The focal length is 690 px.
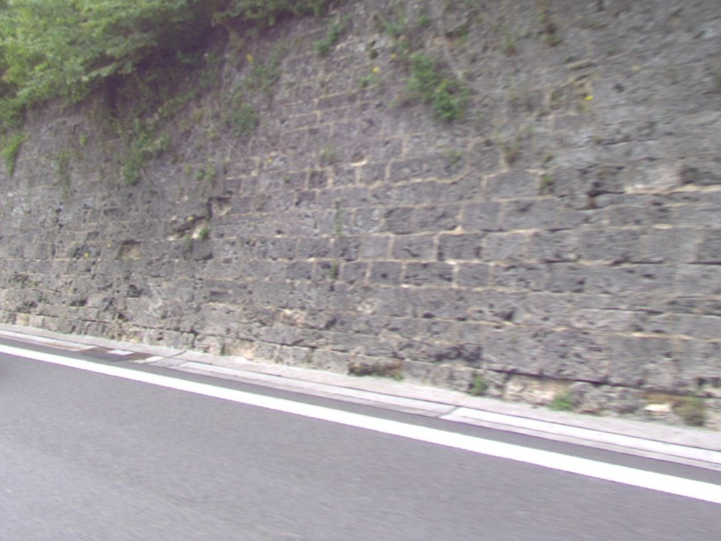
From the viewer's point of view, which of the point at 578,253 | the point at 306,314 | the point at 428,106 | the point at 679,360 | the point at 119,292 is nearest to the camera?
the point at 679,360

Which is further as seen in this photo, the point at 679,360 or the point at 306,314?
the point at 306,314

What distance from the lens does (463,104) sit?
7.19 m

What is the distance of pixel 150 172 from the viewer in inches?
431

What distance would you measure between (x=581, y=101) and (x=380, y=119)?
7.77ft

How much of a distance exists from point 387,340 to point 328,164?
7.77 feet

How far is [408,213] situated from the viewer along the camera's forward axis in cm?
743

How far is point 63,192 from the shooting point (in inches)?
496

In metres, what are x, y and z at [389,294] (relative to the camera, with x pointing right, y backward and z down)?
(0.31, -7.33, 0.25)

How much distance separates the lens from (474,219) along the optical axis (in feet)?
22.4

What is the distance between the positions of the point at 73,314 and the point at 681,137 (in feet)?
31.4

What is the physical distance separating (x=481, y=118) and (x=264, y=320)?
352cm

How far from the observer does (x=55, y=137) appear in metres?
13.5

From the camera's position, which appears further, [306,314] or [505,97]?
[306,314]

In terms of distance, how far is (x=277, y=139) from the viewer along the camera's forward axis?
29.7 ft

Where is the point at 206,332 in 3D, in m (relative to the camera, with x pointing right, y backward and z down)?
(-2.05, -9.12, 0.79)

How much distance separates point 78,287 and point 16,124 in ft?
17.6

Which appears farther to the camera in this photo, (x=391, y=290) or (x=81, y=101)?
(x=81, y=101)

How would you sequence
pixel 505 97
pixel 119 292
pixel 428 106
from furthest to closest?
1. pixel 119 292
2. pixel 428 106
3. pixel 505 97

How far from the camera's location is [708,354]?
5291 millimetres

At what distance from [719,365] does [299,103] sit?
5.83 metres

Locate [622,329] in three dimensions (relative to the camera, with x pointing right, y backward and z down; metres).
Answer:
(2.16, -5.76, 0.47)

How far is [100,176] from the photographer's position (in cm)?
1182
